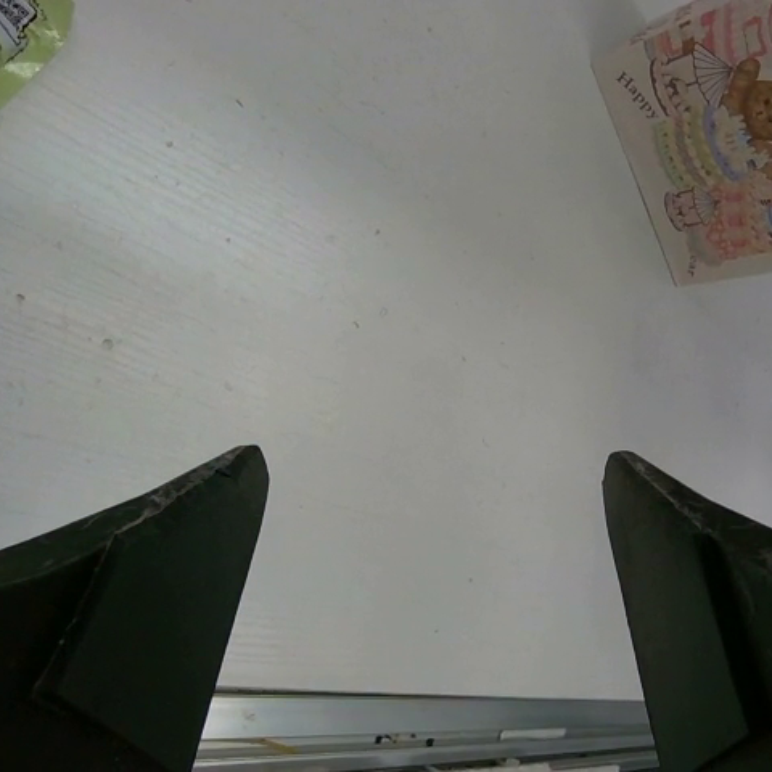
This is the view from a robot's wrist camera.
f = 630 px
the green packet side-to-side offset - Left by 15.7 centimeters
fingertips to the green packet along approach axis - 15.7 centimeters
